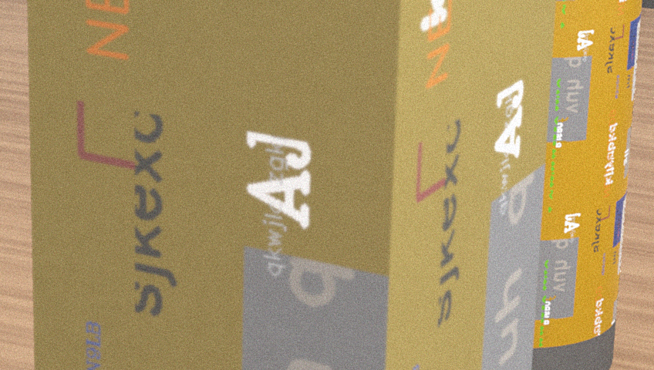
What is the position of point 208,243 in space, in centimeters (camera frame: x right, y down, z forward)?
(-2.1, 1.0, 35.5)

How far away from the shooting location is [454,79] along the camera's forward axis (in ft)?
1.150

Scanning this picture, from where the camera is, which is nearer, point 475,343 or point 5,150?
point 475,343

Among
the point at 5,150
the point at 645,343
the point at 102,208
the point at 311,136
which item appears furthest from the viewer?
the point at 5,150

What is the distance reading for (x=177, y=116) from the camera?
0.351 m

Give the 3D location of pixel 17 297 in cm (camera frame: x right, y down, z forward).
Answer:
(-10.0, 3.7, 66.2)

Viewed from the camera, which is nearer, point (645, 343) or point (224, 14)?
point (224, 14)

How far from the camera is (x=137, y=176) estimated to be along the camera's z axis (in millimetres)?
358

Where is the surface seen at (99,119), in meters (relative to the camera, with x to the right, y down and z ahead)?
(-0.040, -0.011, 0.359)

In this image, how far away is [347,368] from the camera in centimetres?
34.9

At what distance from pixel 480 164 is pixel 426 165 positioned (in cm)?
2.5

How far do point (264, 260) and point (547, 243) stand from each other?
24.8 centimetres

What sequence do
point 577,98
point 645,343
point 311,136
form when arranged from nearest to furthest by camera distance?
point 311,136 < point 577,98 < point 645,343

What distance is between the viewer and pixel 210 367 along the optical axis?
0.362m

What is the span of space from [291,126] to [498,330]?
0.075 m

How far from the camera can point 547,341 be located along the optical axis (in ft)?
1.962

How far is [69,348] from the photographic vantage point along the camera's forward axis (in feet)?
1.234

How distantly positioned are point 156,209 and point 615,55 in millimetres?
250

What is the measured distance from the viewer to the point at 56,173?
1.201 ft

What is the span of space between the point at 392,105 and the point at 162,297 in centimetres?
6.1

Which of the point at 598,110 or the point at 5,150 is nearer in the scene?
the point at 598,110

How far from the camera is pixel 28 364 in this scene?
613 mm

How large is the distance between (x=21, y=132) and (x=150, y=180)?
481 mm
